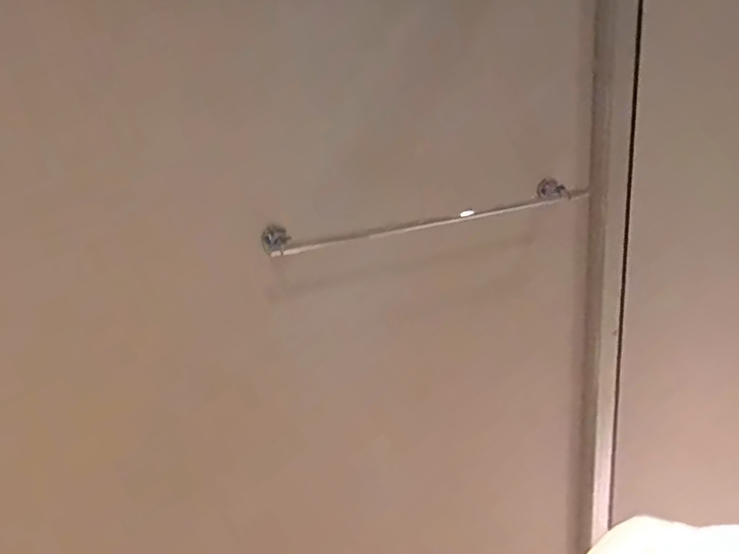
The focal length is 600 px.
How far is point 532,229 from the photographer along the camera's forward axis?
104.7 centimetres

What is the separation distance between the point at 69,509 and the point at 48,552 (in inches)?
2.52

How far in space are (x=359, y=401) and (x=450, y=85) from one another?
0.631 meters

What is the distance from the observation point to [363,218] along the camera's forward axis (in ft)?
4.684

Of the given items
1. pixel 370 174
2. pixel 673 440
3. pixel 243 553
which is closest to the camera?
pixel 243 553

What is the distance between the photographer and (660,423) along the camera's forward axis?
1076 mm

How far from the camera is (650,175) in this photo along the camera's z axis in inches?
37.15

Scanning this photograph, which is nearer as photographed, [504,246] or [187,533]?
[187,533]

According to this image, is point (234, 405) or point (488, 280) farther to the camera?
point (488, 280)

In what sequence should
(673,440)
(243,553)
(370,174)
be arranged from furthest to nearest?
(370,174) → (673,440) → (243,553)

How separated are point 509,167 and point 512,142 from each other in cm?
5.4

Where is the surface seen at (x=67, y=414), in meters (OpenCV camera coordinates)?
(-0.484, 0.220, 0.956)

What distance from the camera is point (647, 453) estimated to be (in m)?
1.124

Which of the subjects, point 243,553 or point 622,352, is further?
point 622,352

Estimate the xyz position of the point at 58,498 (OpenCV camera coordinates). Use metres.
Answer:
(-0.484, 0.345, 0.929)

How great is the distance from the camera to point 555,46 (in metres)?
0.957

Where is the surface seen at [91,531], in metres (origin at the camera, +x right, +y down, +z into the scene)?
(-0.434, 0.397, 0.930)

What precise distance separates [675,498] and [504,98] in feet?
2.690

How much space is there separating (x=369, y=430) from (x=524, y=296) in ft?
1.308

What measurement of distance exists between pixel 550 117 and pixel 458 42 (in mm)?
236

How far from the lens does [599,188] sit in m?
1.027

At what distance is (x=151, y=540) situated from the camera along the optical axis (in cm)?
94.6

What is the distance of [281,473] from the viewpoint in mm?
965
